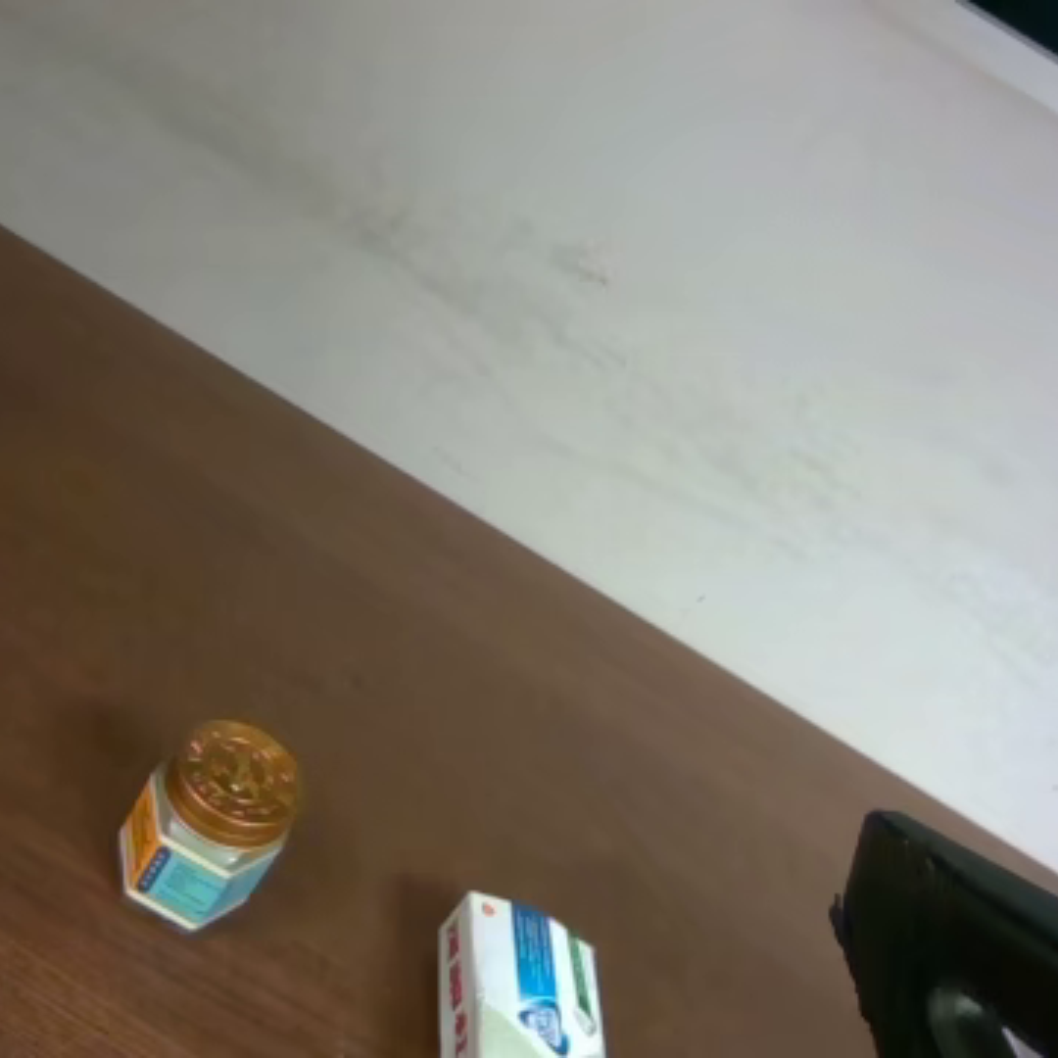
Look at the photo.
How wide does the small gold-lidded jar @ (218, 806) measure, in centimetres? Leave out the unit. 4.3
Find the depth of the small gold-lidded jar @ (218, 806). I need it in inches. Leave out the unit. 10.7
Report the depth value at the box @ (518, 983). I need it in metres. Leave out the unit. 0.297
